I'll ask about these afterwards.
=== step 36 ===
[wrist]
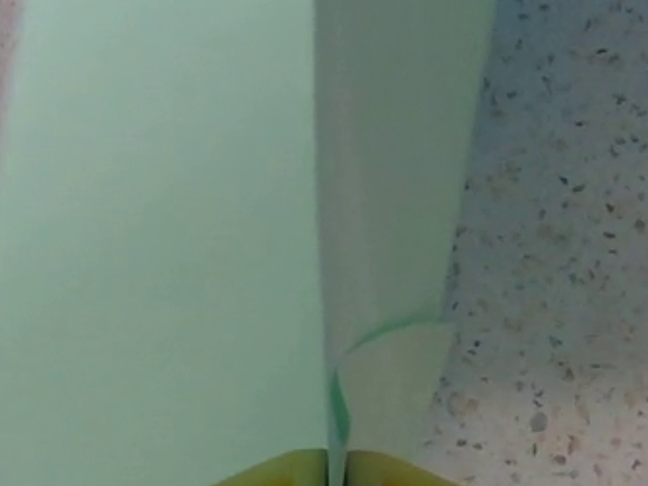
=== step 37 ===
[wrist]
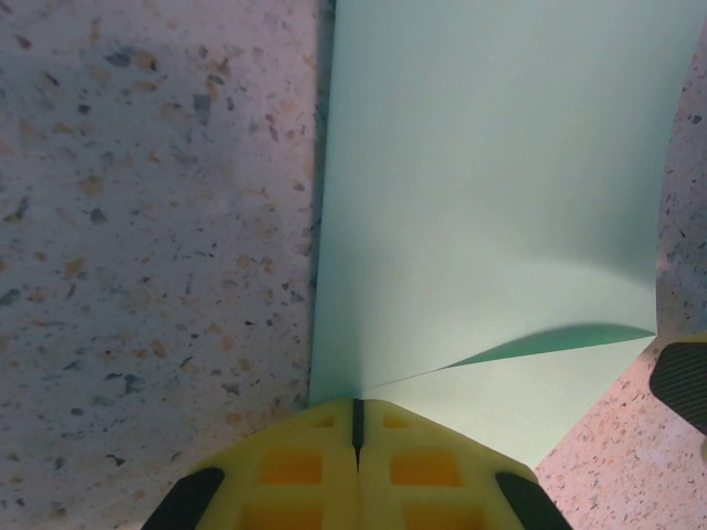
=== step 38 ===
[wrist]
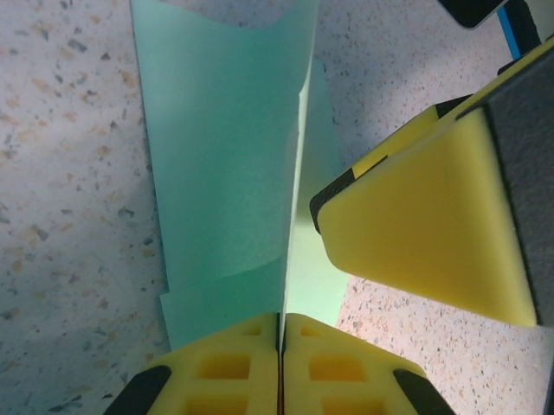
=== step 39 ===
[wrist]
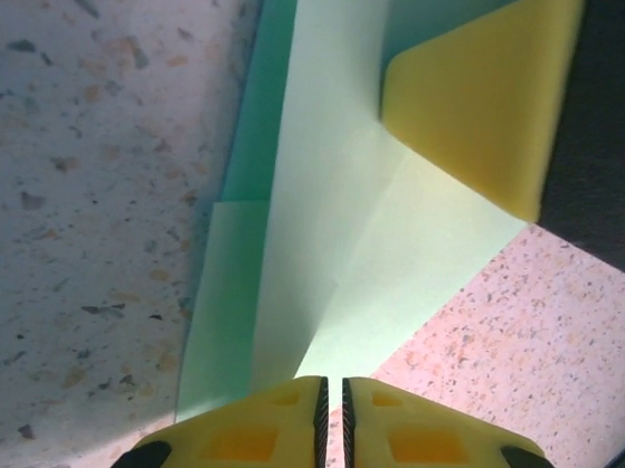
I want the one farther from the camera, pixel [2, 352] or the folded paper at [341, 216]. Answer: folded paper at [341, 216]
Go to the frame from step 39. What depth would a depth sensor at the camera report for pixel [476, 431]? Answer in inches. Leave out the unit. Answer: 2.6
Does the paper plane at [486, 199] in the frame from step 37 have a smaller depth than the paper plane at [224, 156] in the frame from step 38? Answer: Yes
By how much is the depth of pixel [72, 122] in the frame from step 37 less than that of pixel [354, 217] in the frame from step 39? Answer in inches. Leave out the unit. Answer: 1.6
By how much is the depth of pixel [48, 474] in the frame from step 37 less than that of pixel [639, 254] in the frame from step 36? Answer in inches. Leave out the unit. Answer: 4.2
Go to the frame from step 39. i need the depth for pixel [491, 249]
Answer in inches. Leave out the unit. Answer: 5.3
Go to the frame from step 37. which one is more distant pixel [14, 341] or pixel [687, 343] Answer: pixel [687, 343]
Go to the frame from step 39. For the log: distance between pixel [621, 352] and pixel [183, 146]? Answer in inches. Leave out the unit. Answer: 10.6
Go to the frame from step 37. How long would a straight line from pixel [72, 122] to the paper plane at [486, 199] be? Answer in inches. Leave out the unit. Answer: 3.0
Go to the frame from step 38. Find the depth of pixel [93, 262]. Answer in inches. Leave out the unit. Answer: 3.6
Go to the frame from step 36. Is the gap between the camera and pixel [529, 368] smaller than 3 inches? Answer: No
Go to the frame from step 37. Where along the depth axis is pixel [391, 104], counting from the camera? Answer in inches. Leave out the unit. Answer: 3.1
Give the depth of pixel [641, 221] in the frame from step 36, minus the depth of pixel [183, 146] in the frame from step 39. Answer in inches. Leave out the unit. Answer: 4.0
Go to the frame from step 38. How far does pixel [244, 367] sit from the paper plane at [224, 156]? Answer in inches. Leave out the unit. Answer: 3.0
